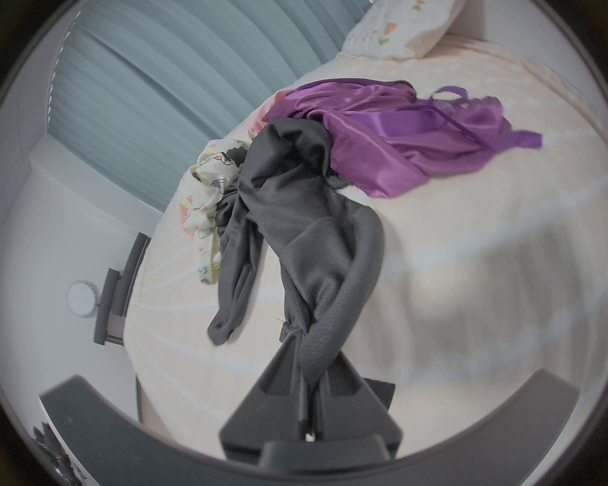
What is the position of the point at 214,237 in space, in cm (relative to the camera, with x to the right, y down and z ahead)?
(-14.5, -0.9, 25.1)

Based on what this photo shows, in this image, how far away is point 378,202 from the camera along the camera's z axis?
141 millimetres

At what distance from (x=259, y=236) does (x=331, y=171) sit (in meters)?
0.11

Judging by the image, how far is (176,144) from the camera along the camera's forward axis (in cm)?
128.4

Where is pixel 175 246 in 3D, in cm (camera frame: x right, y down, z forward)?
(-42.2, 0.9, 46.9)

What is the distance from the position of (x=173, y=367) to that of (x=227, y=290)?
25.3 cm

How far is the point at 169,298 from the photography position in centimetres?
33.6

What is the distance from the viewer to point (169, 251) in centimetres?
50.4

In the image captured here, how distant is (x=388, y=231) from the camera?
125 millimetres

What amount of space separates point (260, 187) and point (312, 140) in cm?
6.8

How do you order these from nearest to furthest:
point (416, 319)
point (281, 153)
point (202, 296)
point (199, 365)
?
1. point (416, 319)
2. point (281, 153)
3. point (199, 365)
4. point (202, 296)

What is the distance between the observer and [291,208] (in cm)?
13.2

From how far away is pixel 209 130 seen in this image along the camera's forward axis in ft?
4.01

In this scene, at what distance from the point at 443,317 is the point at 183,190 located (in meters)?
0.31

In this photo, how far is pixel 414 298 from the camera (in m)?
0.10

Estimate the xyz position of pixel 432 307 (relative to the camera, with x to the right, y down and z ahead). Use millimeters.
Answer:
(82, 41, 86)

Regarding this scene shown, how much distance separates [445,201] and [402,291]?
0.261 feet

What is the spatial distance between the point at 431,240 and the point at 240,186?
7.10 inches

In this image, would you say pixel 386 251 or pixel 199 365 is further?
pixel 199 365

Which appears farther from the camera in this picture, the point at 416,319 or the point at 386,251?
the point at 386,251

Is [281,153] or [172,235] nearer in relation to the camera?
[281,153]

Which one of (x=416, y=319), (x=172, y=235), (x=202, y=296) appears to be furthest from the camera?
(x=172, y=235)

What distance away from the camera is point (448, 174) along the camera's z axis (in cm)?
10.9
